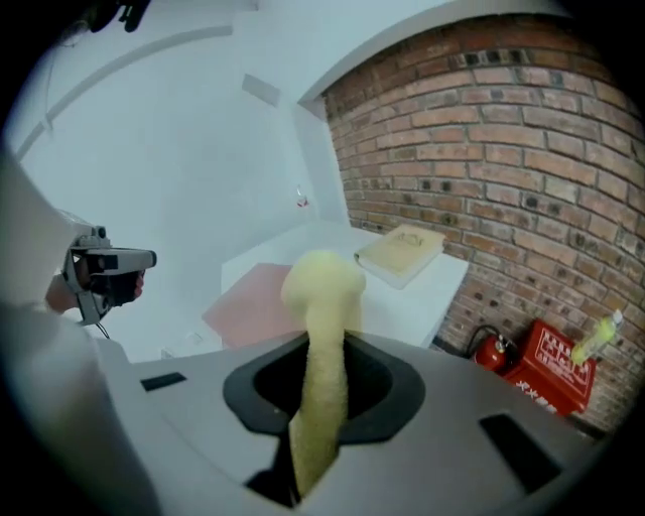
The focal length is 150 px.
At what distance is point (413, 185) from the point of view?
533 millimetres

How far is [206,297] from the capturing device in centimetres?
78.7

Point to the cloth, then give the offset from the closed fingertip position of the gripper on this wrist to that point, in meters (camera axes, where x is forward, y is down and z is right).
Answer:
(323, 292), offset (-0.008, -0.029, 0.005)

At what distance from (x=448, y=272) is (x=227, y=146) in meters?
1.07

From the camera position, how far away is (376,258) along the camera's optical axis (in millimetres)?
370

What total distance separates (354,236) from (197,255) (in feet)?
2.74

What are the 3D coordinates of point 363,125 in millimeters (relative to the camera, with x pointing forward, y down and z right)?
(557, -596, 172)

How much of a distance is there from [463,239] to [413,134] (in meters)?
0.43

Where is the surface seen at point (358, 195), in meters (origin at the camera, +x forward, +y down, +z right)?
(0.812, -0.346, 0.185)

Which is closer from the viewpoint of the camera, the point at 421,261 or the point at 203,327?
the point at 421,261

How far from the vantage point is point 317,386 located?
73mm

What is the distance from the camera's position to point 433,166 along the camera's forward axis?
42.9 cm

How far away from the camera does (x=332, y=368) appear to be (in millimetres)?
76

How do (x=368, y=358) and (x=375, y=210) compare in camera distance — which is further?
(x=375, y=210)

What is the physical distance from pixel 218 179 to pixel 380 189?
830mm

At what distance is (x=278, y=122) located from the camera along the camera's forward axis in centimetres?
69.2

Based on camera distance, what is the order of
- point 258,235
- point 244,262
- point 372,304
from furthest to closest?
point 258,235 > point 244,262 > point 372,304

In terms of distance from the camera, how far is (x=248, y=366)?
52 mm

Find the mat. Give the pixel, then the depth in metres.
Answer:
(258, 302), 0.313 metres
